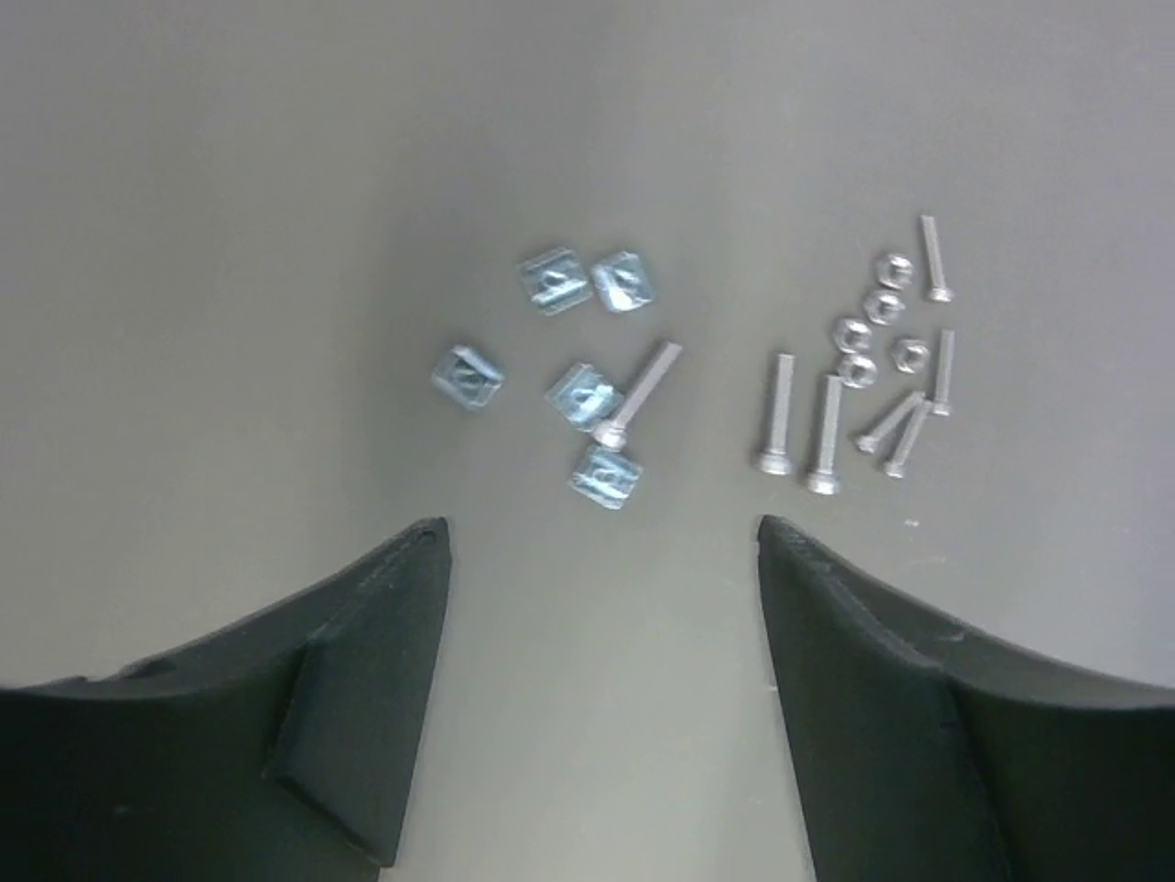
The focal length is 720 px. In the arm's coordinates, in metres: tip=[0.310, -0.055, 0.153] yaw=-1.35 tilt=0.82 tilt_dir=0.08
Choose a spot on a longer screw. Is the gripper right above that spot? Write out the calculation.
Longer screw: pixel (610, 432)
Going straight down, the gripper lands at: (555, 471)
Gap right in the image ≈ 0.021 m
Gap up in the image ≈ 0.016 m
Image right, in the arm's axes = (cos(yaw), sin(yaw)) = (cos(-1.35), sin(-1.35)) = (0.219, -0.976)
Image up, in the arm's axes = (-sin(yaw), cos(yaw)) = (0.976, 0.219)
Move = gap right * image right + gap up * image up = 0.021 * (0.219, -0.976) + 0.016 * (0.976, 0.219) = (0.020, -0.017) m
Goal = tip + move = (0.310, -0.055) + (0.020, -0.017) = (0.330, -0.072) m
Length of the move = sqrt(0.020^2 + (-0.017)^2) = 0.026 m
Lined up (within 0.02 m)? 0.026 >= 0.02, so no
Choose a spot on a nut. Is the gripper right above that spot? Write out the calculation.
Nut: pixel (850, 331)
Going straight down, the gripper lands at: (555, 471)
Gap right in the image ≈ 0.120 m
Gap up in the image ≈ 0.056 m
Image right, in the arm's axes = (cos(yaw), sin(yaw)) = (cos(-1.35), sin(-1.35)) = (0.219, -0.976)
Image up, in the arm's axes = (-sin(yaw), cos(yaw)) = (0.976, 0.219)
Move = gap right * image right + gap up * image up = 0.120 * (0.219, -0.976) + 0.056 * (0.976, 0.219) = (0.081, -0.105) m
Goal = tip + move = (0.310, -0.055) + (0.081, -0.105) = (0.391, -0.160) m
Length of the move = sqrt(0.081^2 + (-0.105)^2) = 0.133 m
Lined up (within 0.02 m)? 0.133 >= 0.02, so no
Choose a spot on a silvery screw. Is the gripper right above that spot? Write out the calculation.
Silvery screw: pixel (821, 478)
Going straight down, the gripper lands at: (555, 471)
Gap right in the image ≈ 0.110 m
Gap up in the image ≈ -0.004 m
Image right, in the arm's axes = (cos(yaw), sin(yaw)) = (cos(-1.35), sin(-1.35)) = (0.219, -0.976)
Image up, in the arm's axes = (-sin(yaw), cos(yaw)) = (0.976, 0.219)
Move = gap right * image right + gap up * image up = 0.110 * (0.219, -0.976) + (-0.004) * (0.976, 0.219) = (0.020, -0.108) m
Goal = tip + move = (0.310, -0.055) + (0.020, -0.108) = (0.330, -0.163) m
Length of the move = sqrt(0.020^2 + (-0.108)^2) = 0.110 m
Lined up (within 0.02 m)? 0.110 >= 0.02, so no
